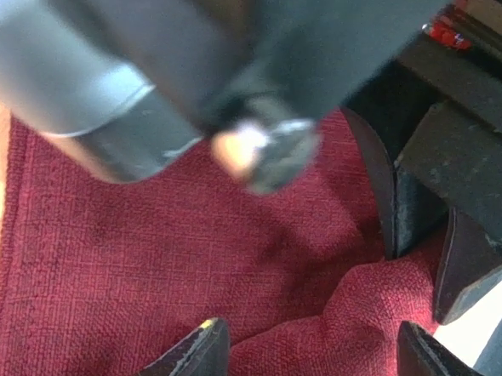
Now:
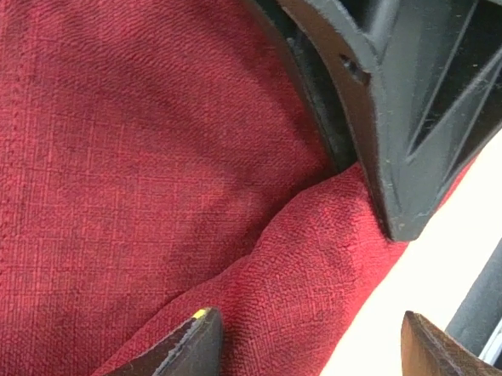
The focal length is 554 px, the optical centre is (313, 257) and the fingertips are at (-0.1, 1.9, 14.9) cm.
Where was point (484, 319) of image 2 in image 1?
[499, 361]
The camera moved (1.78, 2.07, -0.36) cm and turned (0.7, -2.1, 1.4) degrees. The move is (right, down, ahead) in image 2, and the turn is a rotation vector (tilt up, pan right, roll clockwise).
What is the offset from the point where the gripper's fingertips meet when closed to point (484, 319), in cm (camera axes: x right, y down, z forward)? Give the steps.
Match in image 1: (499, 361)
Lens distortion: small
Corrected for the turn = (499, 361) rotated by (-0.7, 2.1, -1.4) degrees = (525, 365)
Parallax in y = 365 - 319 = 46 px
Pixels from centre = 365 - 257 = 108 px
Depth = (focal length * move down - pixels from centre * move ahead) / parallax = (554 * 2.07 - 108 * (-0.36)) / 46 = (1146.78 - (-38.88)) / 46 = 1185.66 / 46 = 25.8 cm
Right of the camera = (x - centre x) * depth / focal length = (484 - 313) * 25.8 / 554 = 8.0 cm
Down from the camera = (y - centre y) * depth / focal length = (319 - 257) * 25.8 / 554 = 2.9 cm
From the fingertips = (right, down, depth) - fingertips = (8.0, 2.9, 25.8) - (-0.1, 1.9, 14.9) = (8.1, 1.0, 10.9) cm
If I closed now, would that point be between the fingertips? no
